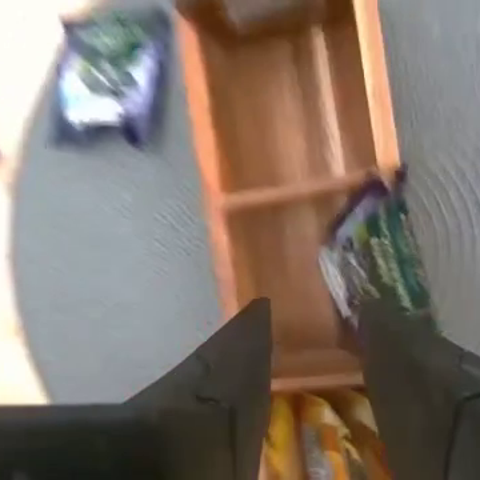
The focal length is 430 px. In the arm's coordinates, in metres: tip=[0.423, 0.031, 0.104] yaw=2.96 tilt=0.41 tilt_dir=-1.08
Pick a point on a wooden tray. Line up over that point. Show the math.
Wooden tray: at (288, 94)
Going straight down, the gripper lands at: (348, 282)
Gap right in the image ≈ -0.032 m
Gap up in the image ≈ 0.087 m
Image right, in the arm's axes = (cos(yaw), sin(yaw)) = (cos(2.96), sin(2.96)) = (-0.984, 0.181)
Image up, in the arm's axes = (-sin(yaw), cos(yaw)) = (-0.181, -0.984)
Move = gap right × image right + gap up × image up = -0.032 × (-0.984, 0.181) + 0.087 × (-0.181, -0.984) = (0.016, -0.091) m
Goal = tip + move = (0.423, 0.031) + (0.016, -0.091) = (0.439, -0.060) m
Length of the move = √(0.016² + (-0.091)²) = 0.092 m
Lined up already (within 0.02 m)? 0.092 ≥ 0.02, so no
